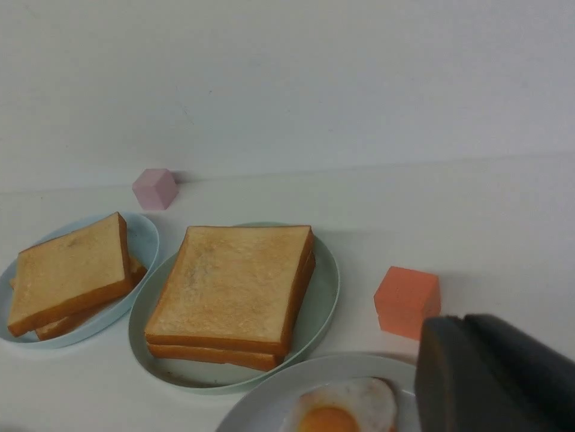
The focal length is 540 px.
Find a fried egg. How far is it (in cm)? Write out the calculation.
Location: (350, 405)
Endpoints: (294, 404), (396, 404)
Apparent size = 396 − 294 = 102 px
Physical size ≈ 6.7 cm
Distance from the camera = focal length × physical size ÷ apparent size = 540 × 6.7 ÷ 102 = 35.5 cm
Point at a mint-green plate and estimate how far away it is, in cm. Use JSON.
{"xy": [204, 378], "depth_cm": 42.3}
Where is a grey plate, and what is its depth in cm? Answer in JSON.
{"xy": [257, 413], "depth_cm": 37.7}
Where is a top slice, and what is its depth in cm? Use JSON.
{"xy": [228, 300], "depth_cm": 42.4}
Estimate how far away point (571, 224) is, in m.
0.437
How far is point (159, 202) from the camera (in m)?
0.638
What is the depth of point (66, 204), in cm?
72.5
